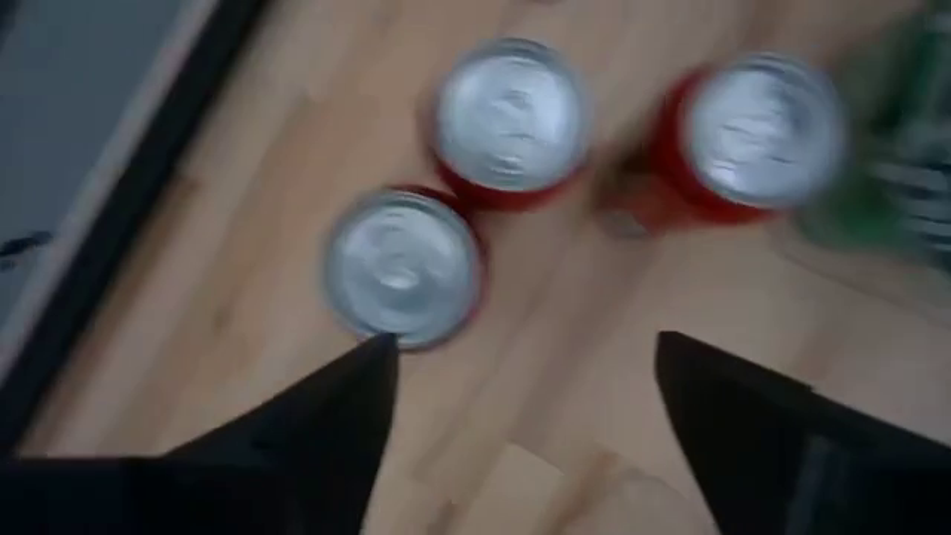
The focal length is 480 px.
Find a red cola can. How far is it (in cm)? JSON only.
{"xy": [740, 155], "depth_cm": 16.2}
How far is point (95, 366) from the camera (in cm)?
28.3
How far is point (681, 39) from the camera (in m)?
0.28
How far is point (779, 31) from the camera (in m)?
0.29
